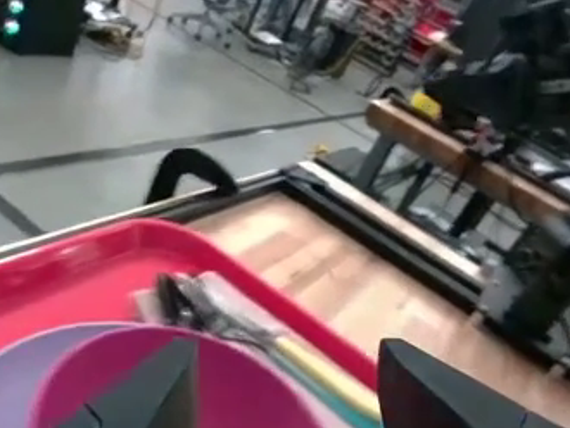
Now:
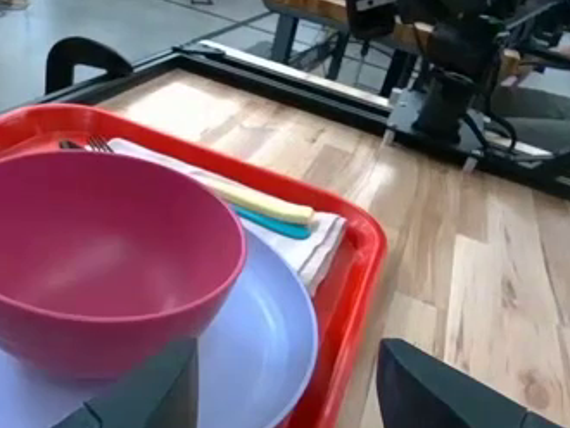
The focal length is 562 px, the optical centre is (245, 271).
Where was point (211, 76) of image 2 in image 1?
[309, 206]
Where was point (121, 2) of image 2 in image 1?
[226, 73]
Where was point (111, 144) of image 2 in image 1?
[203, 278]
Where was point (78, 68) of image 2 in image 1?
[184, 177]
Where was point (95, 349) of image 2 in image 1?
out of view
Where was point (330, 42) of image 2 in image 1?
[417, 163]
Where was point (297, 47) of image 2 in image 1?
[388, 164]
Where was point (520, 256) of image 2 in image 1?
out of view
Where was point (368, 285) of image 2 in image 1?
out of view
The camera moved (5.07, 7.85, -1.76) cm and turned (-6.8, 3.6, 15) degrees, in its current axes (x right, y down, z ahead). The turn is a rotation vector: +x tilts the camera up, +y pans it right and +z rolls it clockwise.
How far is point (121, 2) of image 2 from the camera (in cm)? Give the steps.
Same point in image 1: (226, 73)
Lens distortion: small
Without the rotation = (226, 73) rotated by (6.8, -3.6, -15) degrees = (126, 11)
Shift in y = 11 - 2 = 9 px, too small to triangulate
Depth ≈ 425.5 cm
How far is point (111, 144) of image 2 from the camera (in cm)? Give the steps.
Same point in image 1: (203, 278)
Lens distortion: small
Without the rotation = (203, 278) rotated by (6.8, -3.6, -15) degrees = (162, 227)
Shift in y = 227 - 144 = 83 px
Pixels from centre = 227 - 271 = -44 px
Depth = (focal length · move down - pixels from centre · move ahead) / shift = (562 · 7.85 - (-44) · (-1.76)) / 83 = (4411.7 - 77.44) / 83 = 4334.26 / 83 = 52.2 cm
